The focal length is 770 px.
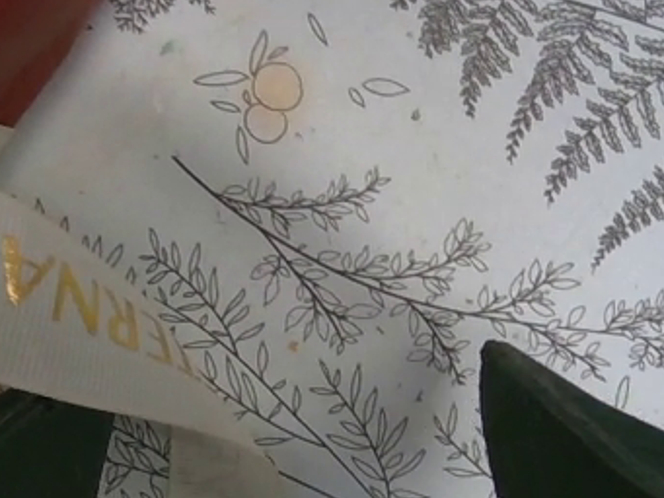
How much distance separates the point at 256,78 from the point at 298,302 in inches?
1.82

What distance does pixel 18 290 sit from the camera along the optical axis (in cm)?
10.3

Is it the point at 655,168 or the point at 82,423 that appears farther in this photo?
the point at 655,168

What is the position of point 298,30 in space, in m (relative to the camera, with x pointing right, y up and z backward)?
(-0.007, 0.044, -0.153)

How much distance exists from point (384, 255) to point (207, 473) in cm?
5.9

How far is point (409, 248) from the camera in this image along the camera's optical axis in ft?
0.529

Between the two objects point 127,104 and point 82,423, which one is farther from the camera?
point 127,104

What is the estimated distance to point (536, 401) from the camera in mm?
114

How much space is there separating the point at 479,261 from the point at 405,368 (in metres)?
0.028

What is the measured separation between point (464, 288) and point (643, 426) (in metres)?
0.066

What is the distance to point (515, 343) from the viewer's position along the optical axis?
0.167m

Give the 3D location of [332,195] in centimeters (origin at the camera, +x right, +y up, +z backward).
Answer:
(0.0, 1.1, -15.8)

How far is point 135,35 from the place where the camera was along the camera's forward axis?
0.486 feet

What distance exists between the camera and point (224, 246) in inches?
6.12

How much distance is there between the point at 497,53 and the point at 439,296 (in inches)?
2.04

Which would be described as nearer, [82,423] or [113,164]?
[82,423]

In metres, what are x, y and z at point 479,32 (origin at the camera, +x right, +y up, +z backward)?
(0.030, 0.044, -0.158)

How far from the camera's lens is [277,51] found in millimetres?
153

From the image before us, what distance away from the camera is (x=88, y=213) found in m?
0.151

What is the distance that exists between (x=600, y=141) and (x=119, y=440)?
0.119 meters

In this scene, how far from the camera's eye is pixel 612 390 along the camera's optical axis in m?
0.172
